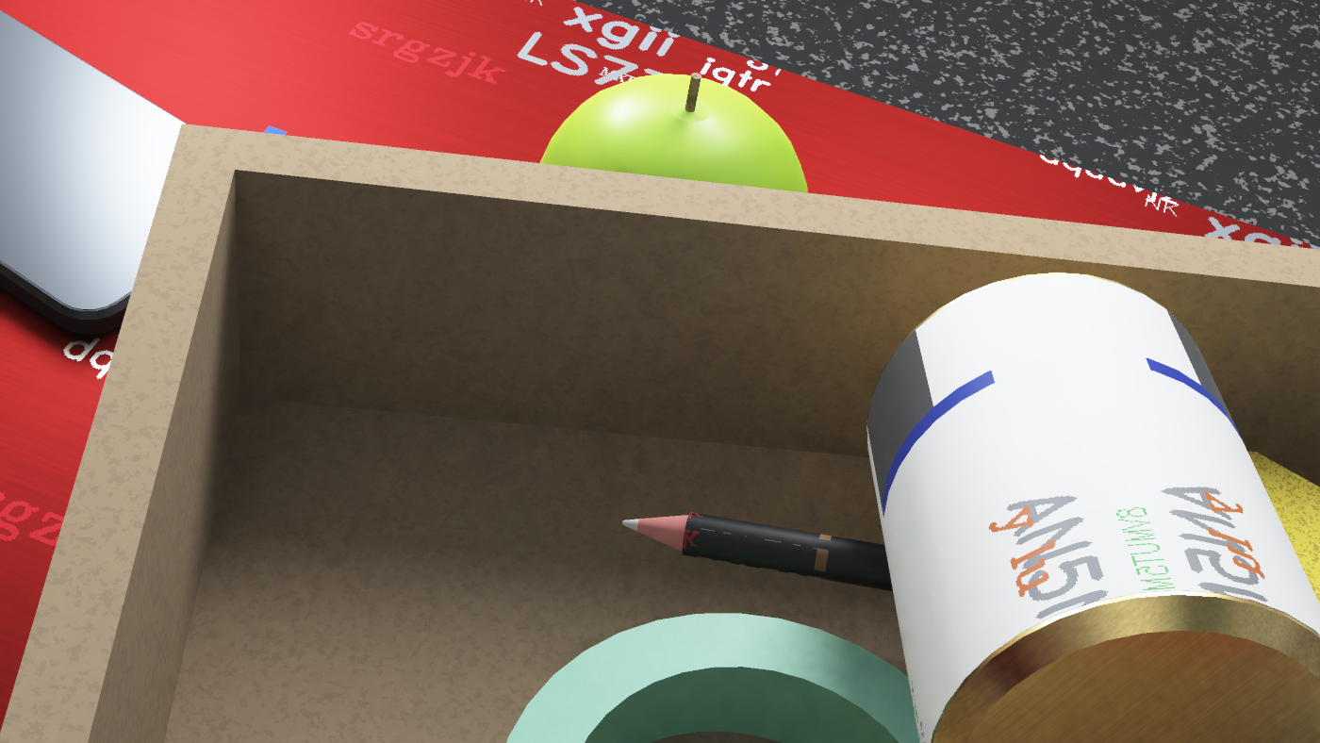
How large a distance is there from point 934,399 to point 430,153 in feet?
0.43

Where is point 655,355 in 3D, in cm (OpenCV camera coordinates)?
(-0.1, -0.4, 44.0)

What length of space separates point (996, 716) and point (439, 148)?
28.9 cm

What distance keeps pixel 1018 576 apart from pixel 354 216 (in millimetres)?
178

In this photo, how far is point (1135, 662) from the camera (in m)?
0.29

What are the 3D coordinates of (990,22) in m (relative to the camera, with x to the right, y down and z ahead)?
(0.353, -0.373, 1.951)

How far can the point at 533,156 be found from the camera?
1.763ft

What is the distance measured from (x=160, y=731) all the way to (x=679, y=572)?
0.12 m

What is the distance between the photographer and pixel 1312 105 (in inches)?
75.89

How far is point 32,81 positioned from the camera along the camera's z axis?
51.6cm

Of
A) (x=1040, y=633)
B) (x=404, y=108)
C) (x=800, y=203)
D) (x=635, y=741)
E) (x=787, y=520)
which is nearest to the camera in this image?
(x=1040, y=633)

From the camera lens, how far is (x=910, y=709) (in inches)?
15.05

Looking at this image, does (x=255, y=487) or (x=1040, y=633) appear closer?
(x=1040, y=633)

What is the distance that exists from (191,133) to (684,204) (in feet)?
0.36

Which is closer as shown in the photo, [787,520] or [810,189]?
[787,520]

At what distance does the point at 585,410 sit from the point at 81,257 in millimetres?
136

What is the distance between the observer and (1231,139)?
6.107 feet

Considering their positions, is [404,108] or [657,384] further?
[404,108]

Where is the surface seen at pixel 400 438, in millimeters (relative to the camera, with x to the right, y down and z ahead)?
(-64, 17, 448)

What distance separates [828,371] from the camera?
1.457 ft

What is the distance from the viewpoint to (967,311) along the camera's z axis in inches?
14.72

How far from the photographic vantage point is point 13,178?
486 mm

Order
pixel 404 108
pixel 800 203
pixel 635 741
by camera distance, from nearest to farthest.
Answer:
pixel 635 741
pixel 800 203
pixel 404 108
